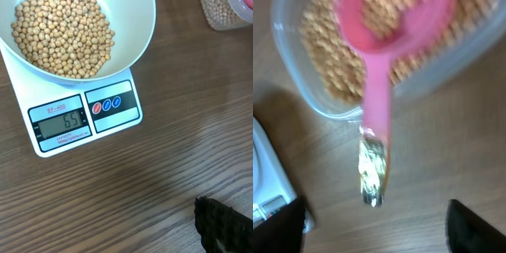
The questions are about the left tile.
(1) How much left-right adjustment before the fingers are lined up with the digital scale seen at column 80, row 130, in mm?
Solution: Close to 19 millimeters left.
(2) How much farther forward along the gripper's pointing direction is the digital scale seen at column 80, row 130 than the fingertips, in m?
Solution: I'd say 0.187 meters.
